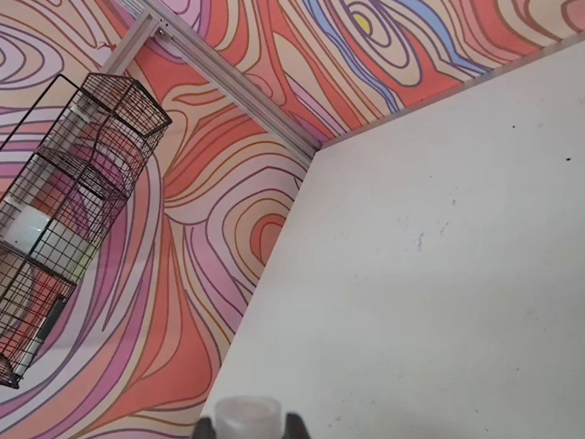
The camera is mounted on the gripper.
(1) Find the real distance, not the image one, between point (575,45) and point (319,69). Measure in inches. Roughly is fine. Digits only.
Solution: 13
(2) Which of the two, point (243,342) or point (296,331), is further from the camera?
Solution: point (243,342)
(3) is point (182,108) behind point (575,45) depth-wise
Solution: yes
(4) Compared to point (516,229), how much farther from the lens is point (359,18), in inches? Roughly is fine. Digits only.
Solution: 7
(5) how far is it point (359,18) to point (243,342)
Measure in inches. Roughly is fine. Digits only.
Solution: 18
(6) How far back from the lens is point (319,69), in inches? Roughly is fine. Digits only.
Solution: 27
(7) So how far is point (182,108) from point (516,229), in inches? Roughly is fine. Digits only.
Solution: 21
